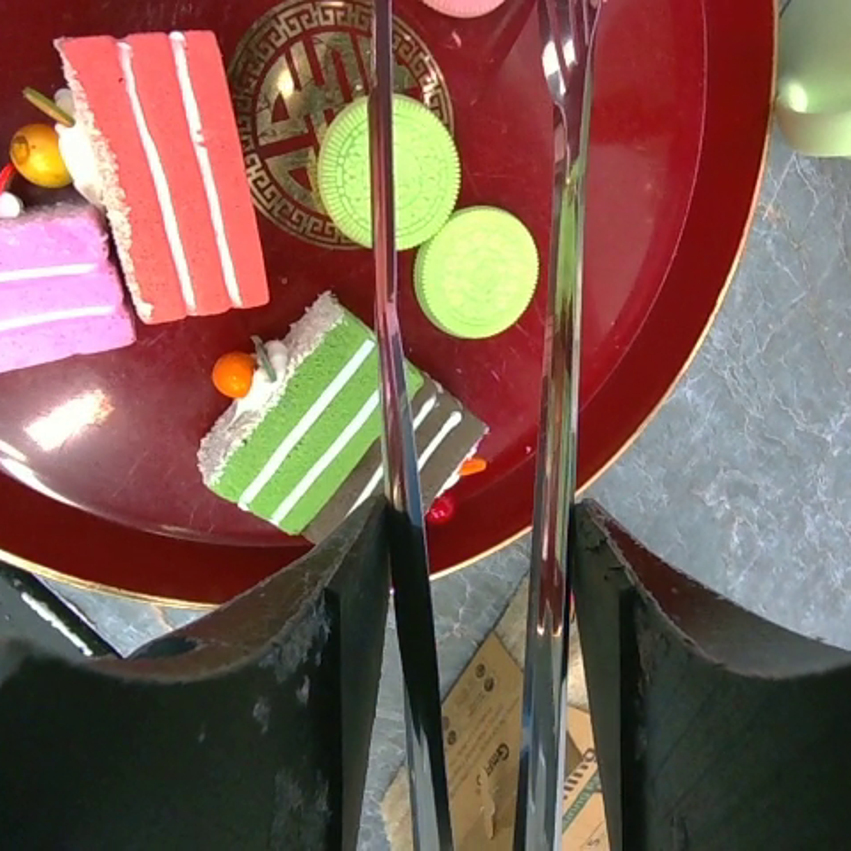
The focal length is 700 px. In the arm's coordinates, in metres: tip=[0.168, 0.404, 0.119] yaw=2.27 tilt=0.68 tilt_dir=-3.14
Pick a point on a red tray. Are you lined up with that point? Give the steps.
Red tray: at (84, 491)
Going straight down, the gripper lands at: (365, 406)
Error right in the picture ≈ -0.080 m
Error up in the picture ≈ -0.023 m
Picture right, in the arm's axes = (cos(yaw), sin(yaw)) = (cos(2.27), sin(2.27)) = (-0.644, 0.765)
Picture up, in the arm's axes = (-sin(yaw), cos(yaw)) = (-0.765, -0.644)
Move = error right × picture right + error up × picture up = -0.080 × (-0.644, 0.765) + (-0.023) × (-0.765, -0.644) = (0.069, -0.046) m
Goal = tip + move = (0.168, 0.404) + (0.069, -0.046) = (0.237, 0.358) m
Distance to move = √(0.069² + (-0.046)²) = 0.083 m
Lined up (within 0.02 m)? 0.083 ≥ 0.02, so no
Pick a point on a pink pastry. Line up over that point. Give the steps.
Pink pastry: at (23, 291)
Going straight down, the gripper lands at: (365, 406)
Error right in the picture ≈ -0.080 m
Error up in the picture ≈ 0.042 m
Picture right, in the arm's axes = (cos(yaw), sin(yaw)) = (cos(2.27), sin(2.27)) = (-0.644, 0.765)
Picture up, in the arm's axes = (-sin(yaw), cos(yaw)) = (-0.765, -0.644)
Move = error right × picture right + error up × picture up = -0.080 × (-0.644, 0.765) + 0.042 × (-0.765, -0.644) = (0.019, -0.088) m
Goal = tip + move = (0.168, 0.404) + (0.019, -0.088) = (0.187, 0.316) m
Distance to move = √(0.019² + (-0.088)²) = 0.090 m
Already lined up (within 0.02 m)? 0.090 ≥ 0.02, so no
